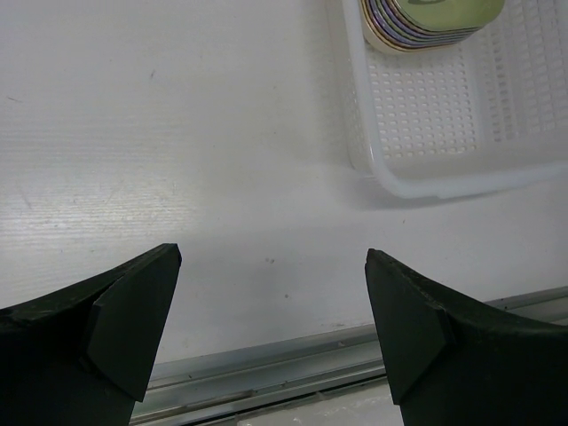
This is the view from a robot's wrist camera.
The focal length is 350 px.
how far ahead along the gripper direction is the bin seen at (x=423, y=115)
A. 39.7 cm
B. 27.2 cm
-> B
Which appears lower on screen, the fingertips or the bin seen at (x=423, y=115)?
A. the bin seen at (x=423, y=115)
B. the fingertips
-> B
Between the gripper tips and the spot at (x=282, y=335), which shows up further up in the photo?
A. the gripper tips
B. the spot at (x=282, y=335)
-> A
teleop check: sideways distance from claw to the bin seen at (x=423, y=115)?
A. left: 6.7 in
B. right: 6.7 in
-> B
